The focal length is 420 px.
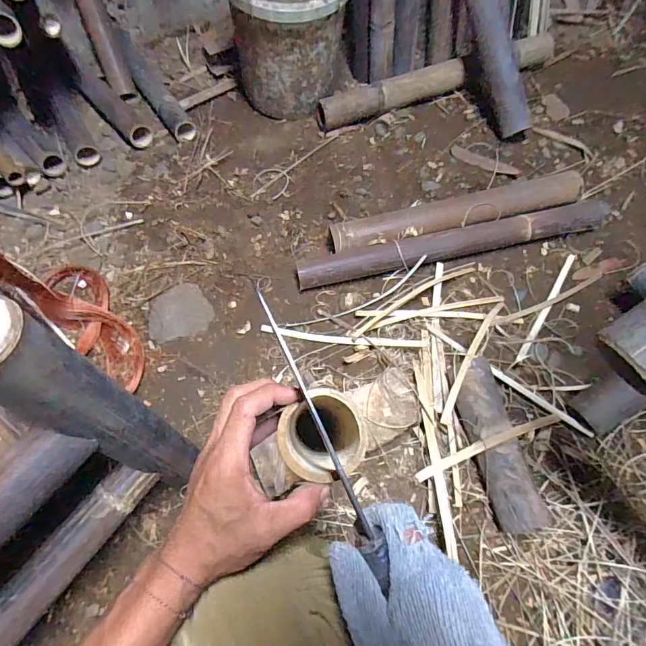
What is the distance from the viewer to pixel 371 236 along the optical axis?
0.90 m

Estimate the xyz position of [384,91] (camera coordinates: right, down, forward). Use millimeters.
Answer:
(161, -610, 1101)

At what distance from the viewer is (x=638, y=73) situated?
4.009ft

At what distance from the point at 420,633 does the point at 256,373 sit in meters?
0.62

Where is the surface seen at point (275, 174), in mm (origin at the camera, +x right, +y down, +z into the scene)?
(-123, -385, 1084)

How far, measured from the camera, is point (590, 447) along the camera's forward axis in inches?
27.96

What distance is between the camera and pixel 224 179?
3.534 ft

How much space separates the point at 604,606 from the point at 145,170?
1269 millimetres

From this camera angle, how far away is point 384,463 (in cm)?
70.9

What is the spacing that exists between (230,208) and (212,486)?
87.1 cm

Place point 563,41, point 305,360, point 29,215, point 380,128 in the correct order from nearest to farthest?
point 305,360 < point 29,215 < point 380,128 < point 563,41

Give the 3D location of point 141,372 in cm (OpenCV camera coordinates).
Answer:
(-34.5, 9.4, 79.7)

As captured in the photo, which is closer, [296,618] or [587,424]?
[296,618]

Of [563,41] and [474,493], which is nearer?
[474,493]

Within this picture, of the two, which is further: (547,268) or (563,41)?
(563,41)

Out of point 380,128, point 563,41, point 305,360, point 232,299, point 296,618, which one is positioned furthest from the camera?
point 563,41

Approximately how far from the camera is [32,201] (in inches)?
40.39

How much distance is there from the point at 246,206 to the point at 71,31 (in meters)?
0.77

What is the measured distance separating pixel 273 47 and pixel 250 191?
1.083 feet

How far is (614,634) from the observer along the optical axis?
0.57 m

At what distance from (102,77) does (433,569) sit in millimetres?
1474

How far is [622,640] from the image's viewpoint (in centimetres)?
57.0

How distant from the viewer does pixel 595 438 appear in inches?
28.08
